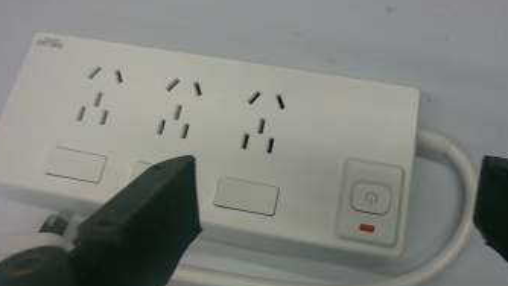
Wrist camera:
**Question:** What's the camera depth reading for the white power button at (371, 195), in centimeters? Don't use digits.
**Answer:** fifteen centimetres

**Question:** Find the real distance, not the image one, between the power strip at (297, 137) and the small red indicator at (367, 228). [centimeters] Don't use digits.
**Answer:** five centimetres

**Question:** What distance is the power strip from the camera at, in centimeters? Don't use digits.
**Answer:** sixteen centimetres

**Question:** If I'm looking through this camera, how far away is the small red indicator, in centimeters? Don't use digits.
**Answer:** fifteen centimetres

